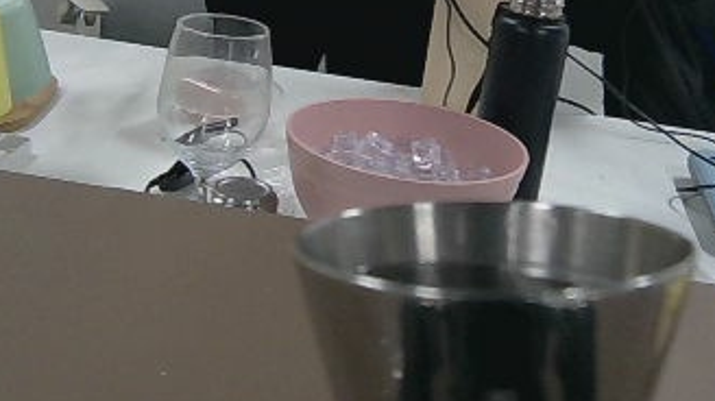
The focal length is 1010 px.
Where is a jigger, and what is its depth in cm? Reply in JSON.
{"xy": [493, 334], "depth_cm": 12.8}
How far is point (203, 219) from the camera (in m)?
0.586
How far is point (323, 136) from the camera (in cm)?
86.0
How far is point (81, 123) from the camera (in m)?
0.995
